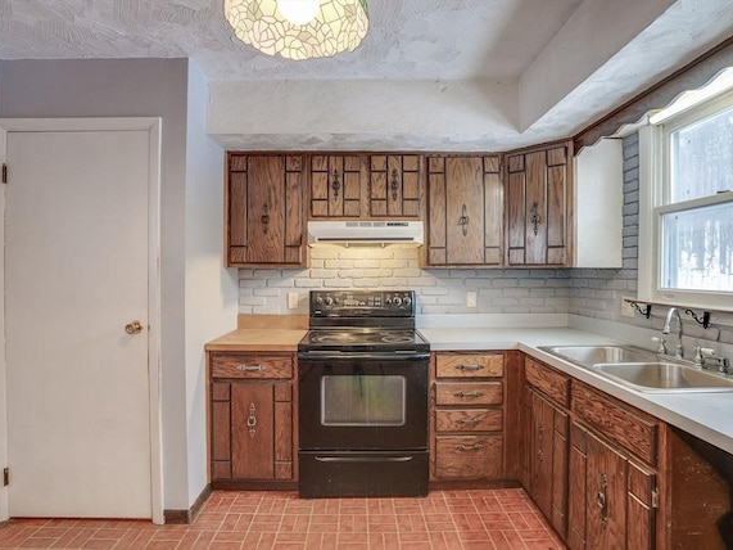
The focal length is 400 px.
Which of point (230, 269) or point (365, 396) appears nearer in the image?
point (365, 396)

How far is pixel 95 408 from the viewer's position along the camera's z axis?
80.7 inches

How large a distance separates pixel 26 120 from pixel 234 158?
1.06m

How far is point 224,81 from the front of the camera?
7.60ft

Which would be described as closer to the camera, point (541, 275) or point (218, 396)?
point (218, 396)

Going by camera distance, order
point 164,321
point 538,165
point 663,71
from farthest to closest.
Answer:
point 538,165 → point 164,321 → point 663,71

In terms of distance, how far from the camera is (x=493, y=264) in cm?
268

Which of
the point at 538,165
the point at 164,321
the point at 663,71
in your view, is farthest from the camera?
the point at 538,165

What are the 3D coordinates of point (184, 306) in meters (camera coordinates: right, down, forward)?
(-0.94, 0.16, 2.05)

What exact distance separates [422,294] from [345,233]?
0.82 metres

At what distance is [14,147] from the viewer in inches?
80.4

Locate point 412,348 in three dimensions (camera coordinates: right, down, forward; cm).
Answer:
(27, 42, 229)

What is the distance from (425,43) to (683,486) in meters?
2.05

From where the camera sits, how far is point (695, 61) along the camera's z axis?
4.94 ft

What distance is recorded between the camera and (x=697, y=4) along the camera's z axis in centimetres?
121

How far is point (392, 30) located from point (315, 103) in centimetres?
64

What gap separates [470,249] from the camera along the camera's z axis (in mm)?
2686

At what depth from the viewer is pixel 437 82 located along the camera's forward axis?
2324 mm

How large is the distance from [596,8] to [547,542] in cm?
236

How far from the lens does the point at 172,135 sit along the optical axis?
2.06 m

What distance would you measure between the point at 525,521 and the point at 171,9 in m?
2.95

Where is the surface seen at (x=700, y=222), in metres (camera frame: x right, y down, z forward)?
(1.62, -0.25, 1.95)

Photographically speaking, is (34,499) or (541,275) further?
(541,275)
